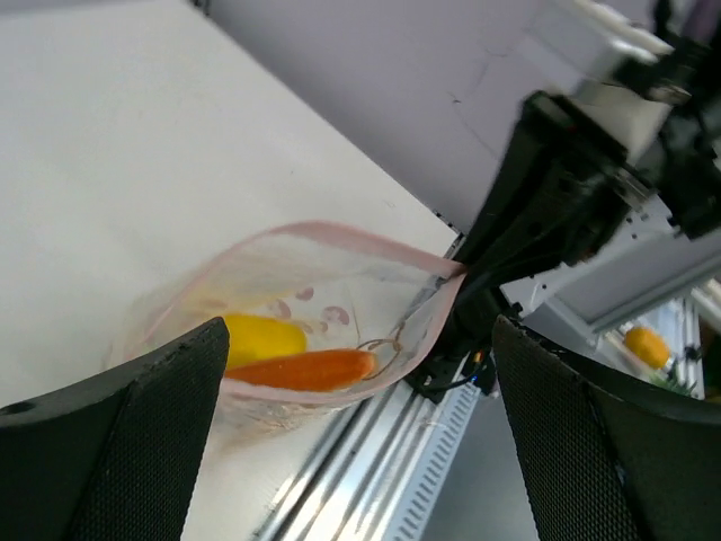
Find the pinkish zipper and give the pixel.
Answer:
(338, 233)

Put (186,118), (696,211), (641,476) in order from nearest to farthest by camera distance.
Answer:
1. (641,476)
2. (696,211)
3. (186,118)

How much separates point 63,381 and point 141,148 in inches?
12.90

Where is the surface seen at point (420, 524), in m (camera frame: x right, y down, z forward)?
(0.064, 0.284, 0.495)

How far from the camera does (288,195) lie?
0.673 metres

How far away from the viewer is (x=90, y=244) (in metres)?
0.490

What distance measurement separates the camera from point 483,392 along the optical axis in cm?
64.1

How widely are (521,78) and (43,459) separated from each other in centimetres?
76.2

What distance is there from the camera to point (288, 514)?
1.442 ft

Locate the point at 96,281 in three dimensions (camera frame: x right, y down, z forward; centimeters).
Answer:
(-28.9, 0.8, 47.1)

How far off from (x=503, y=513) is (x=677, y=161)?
0.499 m

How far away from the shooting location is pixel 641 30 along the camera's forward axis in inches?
6.50

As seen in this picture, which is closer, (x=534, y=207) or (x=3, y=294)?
(x=534, y=207)

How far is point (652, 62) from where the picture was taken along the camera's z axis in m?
0.166

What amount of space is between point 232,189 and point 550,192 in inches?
19.49

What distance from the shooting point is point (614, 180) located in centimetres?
21.8

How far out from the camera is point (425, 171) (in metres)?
0.858

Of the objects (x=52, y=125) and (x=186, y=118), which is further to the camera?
(x=186, y=118)
